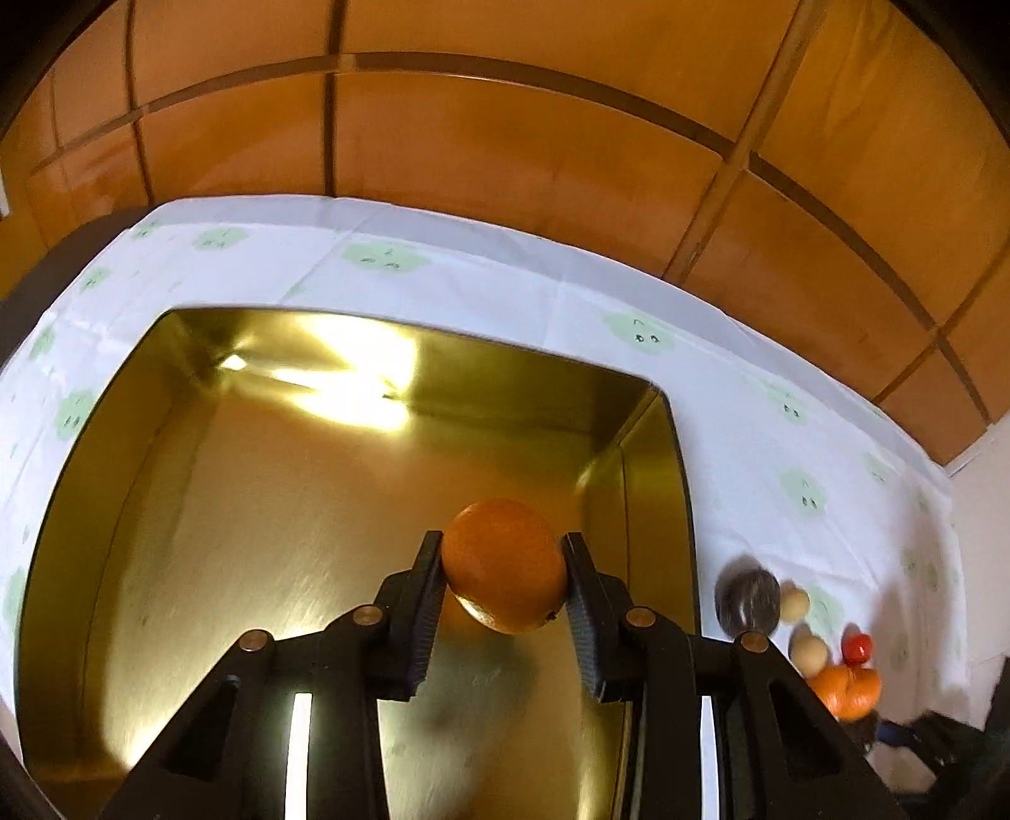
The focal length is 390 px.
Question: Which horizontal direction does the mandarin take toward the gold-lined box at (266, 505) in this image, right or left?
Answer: left

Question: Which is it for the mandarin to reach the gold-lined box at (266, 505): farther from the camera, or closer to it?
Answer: farther

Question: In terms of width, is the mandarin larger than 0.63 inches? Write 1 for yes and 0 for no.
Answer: 1

